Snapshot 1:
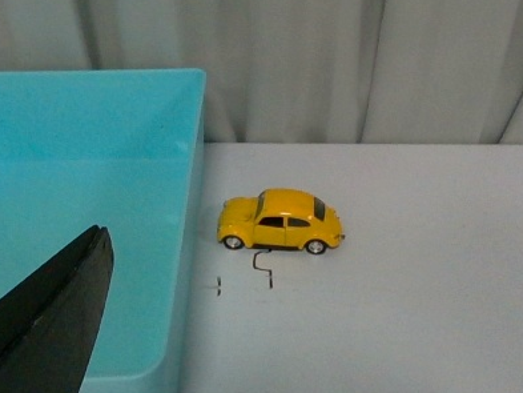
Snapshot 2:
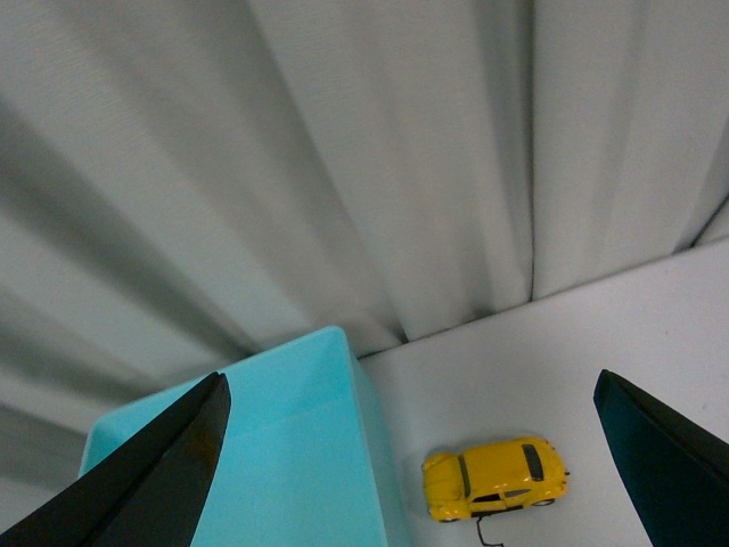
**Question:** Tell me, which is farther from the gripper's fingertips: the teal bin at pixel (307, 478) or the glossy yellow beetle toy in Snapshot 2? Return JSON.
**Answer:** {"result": "teal bin"}

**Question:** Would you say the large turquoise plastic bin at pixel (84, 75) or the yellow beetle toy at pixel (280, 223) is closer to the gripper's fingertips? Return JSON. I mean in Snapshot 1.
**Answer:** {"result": "yellow beetle toy"}

